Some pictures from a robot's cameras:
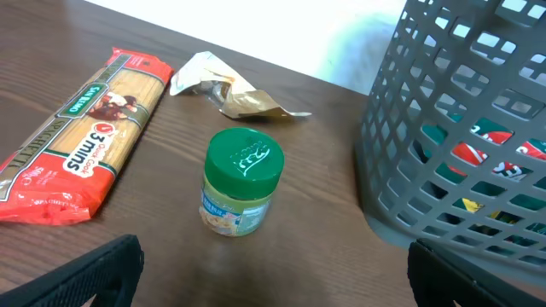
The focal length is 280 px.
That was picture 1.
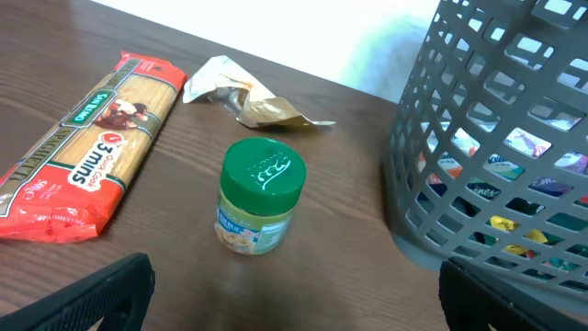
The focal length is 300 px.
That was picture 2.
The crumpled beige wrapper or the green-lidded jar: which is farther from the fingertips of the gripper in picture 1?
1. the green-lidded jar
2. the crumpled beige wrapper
2.
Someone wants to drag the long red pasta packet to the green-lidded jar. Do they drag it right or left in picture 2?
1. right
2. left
1.
